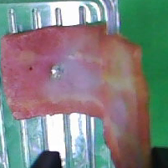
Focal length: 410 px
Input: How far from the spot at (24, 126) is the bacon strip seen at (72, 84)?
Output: Somewhere around 1.3 in.
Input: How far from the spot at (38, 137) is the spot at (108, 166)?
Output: Somewhere around 1.5 in.
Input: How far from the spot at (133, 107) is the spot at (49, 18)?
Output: Somewhere around 3.7 in.
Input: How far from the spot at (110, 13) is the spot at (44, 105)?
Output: Somewhere around 2.1 in.
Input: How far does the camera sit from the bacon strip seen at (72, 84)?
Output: Looks like 7.8 in.
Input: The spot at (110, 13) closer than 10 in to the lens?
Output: Yes.
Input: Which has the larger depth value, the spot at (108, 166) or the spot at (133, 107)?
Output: The spot at (108, 166).
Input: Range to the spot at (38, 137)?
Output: Roughly 8.2 in.
